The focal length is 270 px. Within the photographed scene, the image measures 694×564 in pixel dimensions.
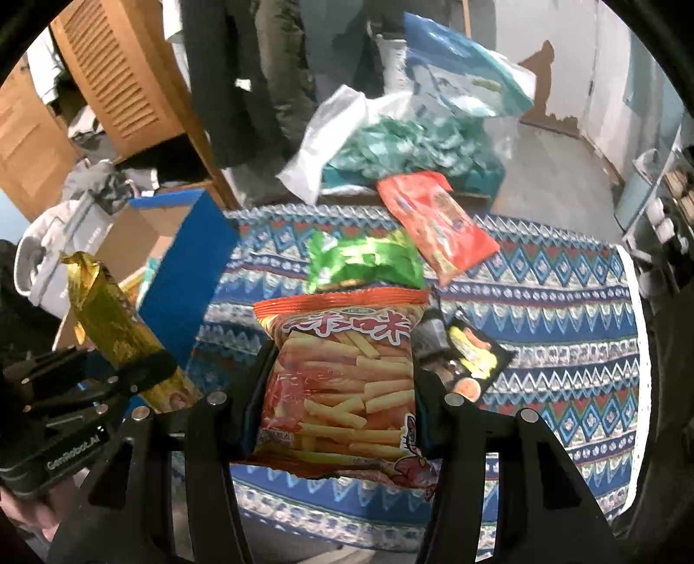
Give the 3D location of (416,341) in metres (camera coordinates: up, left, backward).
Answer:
(-0.057, -0.076, -0.239)

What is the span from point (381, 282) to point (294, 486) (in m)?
0.248

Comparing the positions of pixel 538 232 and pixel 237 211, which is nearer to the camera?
pixel 538 232

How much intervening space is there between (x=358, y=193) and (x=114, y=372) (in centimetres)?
45.1

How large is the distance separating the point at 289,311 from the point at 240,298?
0.736 feet

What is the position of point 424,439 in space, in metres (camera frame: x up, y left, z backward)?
(-0.046, -0.025, -0.064)

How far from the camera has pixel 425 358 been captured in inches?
9.02

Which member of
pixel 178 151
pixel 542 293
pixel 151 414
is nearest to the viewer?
pixel 151 414

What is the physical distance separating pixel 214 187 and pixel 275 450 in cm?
90.4

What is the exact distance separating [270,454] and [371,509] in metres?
0.200

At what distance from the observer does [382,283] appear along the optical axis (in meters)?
0.316

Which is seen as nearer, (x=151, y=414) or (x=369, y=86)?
(x=151, y=414)

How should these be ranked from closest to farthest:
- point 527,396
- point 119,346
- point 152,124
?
point 119,346 < point 527,396 < point 152,124

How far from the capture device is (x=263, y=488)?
202 millimetres

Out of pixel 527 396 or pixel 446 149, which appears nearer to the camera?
pixel 527 396

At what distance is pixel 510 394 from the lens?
0.224 metres

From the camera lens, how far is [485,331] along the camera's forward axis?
0.266m

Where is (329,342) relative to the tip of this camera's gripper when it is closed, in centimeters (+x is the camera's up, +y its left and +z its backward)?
(1.4, 0.3, 3.4)

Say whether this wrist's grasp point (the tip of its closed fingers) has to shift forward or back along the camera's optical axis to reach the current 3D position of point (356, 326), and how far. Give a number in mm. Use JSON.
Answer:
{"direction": "back", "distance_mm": 29}

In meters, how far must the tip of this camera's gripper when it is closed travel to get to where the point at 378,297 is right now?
0.037

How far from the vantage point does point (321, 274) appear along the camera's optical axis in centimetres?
28.7

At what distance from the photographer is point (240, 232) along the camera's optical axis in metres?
0.398

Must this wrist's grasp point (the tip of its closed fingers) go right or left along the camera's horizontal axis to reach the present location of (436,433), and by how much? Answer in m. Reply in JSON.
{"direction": "right", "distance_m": 0.028}

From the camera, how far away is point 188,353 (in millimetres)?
307

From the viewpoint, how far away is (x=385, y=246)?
278mm

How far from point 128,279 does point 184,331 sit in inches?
5.56

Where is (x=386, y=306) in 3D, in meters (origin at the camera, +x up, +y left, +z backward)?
(-0.011, -0.021, -0.111)
